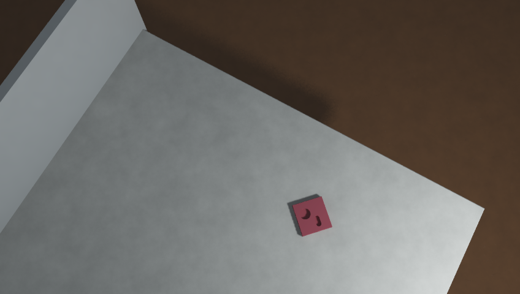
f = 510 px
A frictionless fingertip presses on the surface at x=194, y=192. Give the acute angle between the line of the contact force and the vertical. 0°
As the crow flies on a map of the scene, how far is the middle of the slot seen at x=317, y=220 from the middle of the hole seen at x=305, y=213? 33 mm
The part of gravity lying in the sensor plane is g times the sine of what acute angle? 16°
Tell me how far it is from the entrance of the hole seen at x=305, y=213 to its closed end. 8 mm
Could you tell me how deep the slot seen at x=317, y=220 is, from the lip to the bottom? 7 mm
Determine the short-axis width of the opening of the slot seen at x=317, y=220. 12 mm
